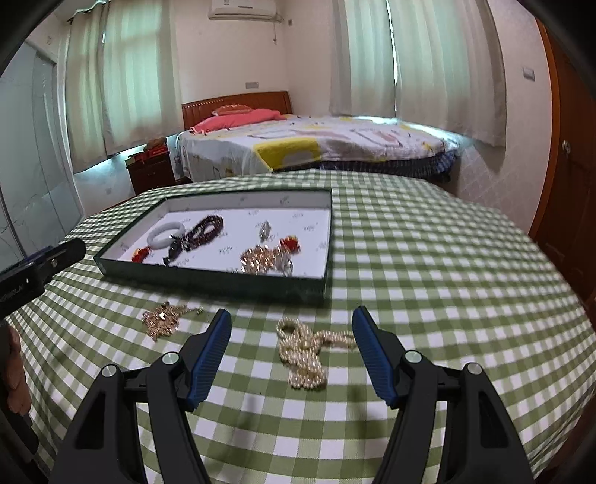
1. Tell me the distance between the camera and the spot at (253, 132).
0.962m.
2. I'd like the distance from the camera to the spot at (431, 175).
1.118m.
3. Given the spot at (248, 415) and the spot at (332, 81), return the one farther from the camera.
The spot at (332, 81).
